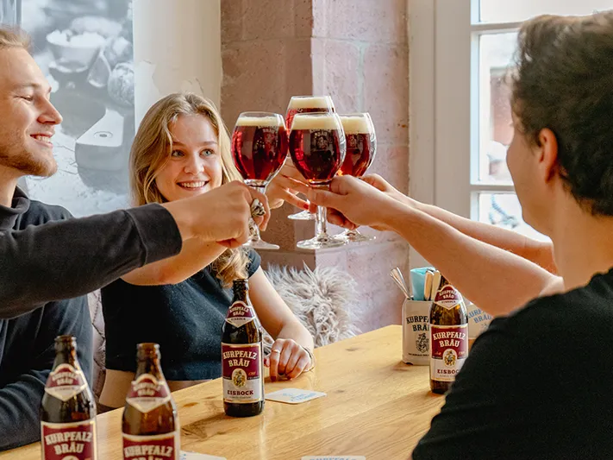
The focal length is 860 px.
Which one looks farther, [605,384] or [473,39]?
[473,39]

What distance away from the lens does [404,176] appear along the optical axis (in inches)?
137

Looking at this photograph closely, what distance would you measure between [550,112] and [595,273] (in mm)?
211

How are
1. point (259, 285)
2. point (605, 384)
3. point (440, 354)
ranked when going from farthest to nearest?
1. point (259, 285)
2. point (440, 354)
3. point (605, 384)

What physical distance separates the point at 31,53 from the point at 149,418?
5.49 feet

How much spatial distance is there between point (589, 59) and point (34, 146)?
1.31 metres

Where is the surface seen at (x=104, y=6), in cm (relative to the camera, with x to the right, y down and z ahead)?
(-64, -71, 275)

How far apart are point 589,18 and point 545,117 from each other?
0.13m

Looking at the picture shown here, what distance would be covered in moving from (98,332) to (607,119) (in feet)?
5.76

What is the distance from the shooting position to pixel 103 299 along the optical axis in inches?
90.0

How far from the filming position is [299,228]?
309 centimetres

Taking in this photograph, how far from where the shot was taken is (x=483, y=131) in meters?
3.37

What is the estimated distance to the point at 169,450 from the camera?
1.01m

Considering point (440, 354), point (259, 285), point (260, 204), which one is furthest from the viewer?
point (259, 285)

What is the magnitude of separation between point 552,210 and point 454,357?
2.12 ft

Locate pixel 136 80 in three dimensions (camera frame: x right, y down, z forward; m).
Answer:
(-0.57, -0.50, 2.90)

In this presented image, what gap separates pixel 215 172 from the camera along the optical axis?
2.42m

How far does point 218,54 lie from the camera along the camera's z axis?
3.25 metres

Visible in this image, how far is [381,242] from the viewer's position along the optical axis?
11.1 ft

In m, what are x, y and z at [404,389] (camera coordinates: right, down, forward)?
(0.21, 0.33, 1.80)

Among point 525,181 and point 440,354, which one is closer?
point 525,181

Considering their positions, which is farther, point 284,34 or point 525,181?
point 284,34

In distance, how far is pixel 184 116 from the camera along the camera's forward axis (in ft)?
7.95
